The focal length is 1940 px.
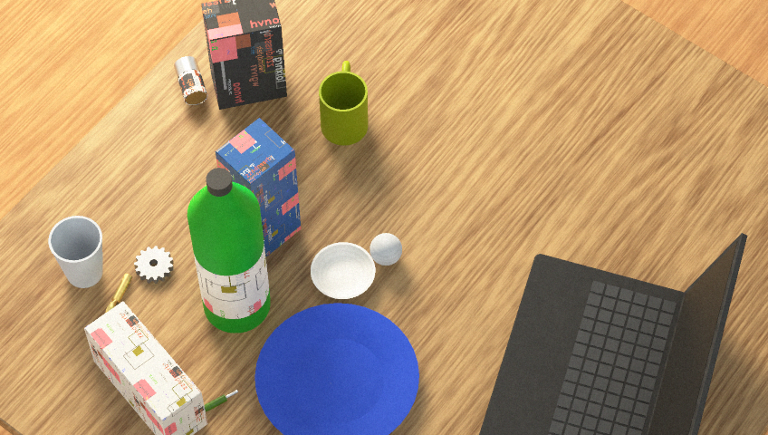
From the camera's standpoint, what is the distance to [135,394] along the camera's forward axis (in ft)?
7.836

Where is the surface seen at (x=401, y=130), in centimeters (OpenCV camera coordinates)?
(2.4, -11.9, 266.8)

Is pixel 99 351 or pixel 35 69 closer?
pixel 99 351

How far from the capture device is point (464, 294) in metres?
2.538

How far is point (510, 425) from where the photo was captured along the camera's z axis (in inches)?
95.71

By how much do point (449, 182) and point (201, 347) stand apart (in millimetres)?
408

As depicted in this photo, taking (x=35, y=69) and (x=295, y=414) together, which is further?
(x=35, y=69)

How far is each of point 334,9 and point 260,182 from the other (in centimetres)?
45.1

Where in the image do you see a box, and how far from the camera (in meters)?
(265, 178), 2.413 meters

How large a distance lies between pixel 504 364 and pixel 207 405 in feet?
1.249

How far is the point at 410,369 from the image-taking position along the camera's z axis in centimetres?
246.7

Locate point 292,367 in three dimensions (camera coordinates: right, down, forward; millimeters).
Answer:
(-118, 192, 2481)

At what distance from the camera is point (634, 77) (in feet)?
8.896

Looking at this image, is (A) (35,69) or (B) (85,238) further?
(A) (35,69)

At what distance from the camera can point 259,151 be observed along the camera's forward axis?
7.929 feet

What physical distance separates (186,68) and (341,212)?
1.002 ft

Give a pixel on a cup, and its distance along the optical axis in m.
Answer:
(78, 250), 2.552 m

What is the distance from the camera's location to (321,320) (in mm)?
2506

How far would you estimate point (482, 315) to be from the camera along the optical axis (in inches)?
99.32
